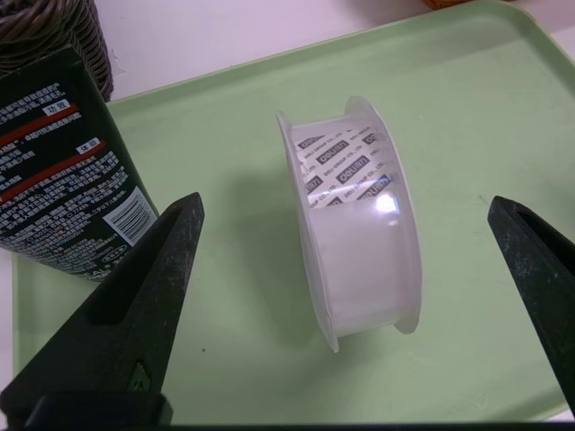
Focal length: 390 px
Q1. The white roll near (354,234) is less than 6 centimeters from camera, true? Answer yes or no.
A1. no

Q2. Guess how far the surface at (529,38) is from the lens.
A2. approx. 27.9 centimeters

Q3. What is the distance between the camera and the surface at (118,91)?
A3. approx. 29.9 centimeters

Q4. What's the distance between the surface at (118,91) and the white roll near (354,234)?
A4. approx. 24.9 centimeters

